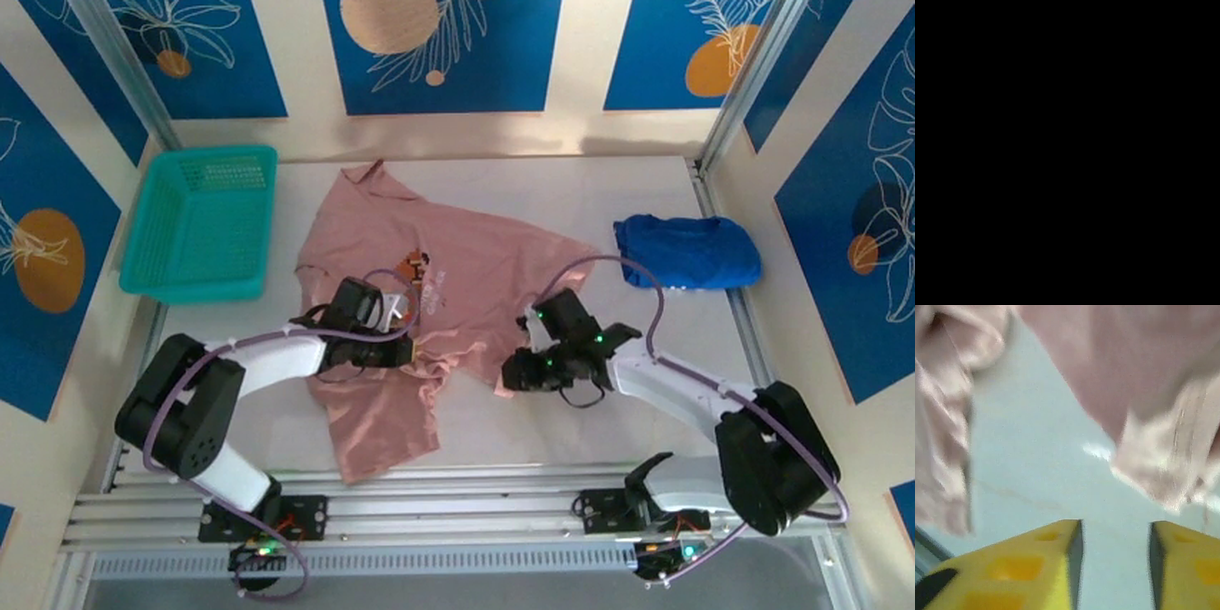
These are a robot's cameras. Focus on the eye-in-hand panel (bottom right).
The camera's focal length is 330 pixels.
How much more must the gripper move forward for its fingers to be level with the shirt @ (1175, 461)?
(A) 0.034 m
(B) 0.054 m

A

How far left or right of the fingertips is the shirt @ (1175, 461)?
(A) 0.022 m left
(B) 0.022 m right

B

